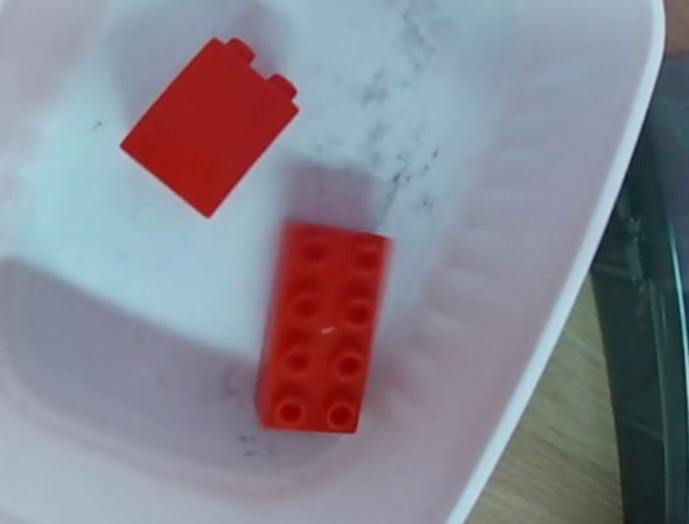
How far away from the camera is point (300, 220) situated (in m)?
0.187

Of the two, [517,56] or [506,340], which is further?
[517,56]

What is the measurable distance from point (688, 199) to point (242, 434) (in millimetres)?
174

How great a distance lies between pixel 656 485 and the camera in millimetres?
213

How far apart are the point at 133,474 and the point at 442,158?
150 mm

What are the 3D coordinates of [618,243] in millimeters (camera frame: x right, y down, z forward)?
(101, -9, 195)

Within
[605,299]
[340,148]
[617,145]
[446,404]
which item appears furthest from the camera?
[605,299]

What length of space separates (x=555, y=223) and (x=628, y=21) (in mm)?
72

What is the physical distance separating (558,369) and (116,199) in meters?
0.184

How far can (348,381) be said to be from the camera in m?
0.174

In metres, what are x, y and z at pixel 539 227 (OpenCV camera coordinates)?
(0.057, -0.011, 0.161)

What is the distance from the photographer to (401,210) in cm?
19.6

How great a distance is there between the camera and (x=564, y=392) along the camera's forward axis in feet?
0.759

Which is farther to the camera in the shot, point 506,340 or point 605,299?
point 605,299

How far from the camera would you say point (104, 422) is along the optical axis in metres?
0.174

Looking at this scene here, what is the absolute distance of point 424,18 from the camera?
0.189 metres

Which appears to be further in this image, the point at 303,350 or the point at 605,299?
the point at 605,299

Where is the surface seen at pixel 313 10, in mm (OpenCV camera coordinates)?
(-11, -85, 179)

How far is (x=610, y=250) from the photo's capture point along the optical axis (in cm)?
20.4

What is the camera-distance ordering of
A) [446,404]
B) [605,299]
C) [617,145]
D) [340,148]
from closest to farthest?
1. [617,145]
2. [446,404]
3. [340,148]
4. [605,299]

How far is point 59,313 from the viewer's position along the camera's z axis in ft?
0.546

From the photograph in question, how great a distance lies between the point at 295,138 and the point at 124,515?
5.03 inches

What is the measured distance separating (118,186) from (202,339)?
0.057 m
